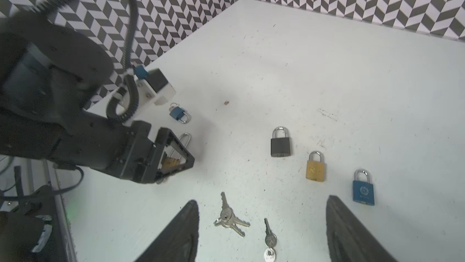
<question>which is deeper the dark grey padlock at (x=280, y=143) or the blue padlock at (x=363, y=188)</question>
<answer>dark grey padlock</answer>
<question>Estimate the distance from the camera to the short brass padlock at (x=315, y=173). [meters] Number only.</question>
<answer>0.268</answer>
